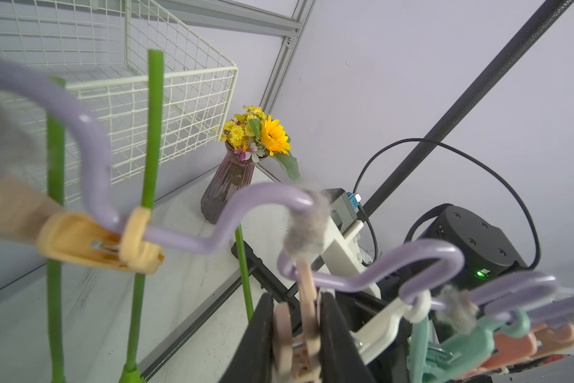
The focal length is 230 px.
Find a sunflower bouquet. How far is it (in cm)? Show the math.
Pixel: (257, 138)
Endpoints: (257, 162), (274, 120)
Size in the image = √((274 − 257)² + (162 − 120)²) = 45 px
Real size ≈ 8.0 cm
Depth = focal length × real size / size in the image = 230 × 8.0 / 45 = 40.9 cm
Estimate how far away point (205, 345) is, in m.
0.382
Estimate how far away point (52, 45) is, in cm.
22.2
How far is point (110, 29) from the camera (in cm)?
25.9
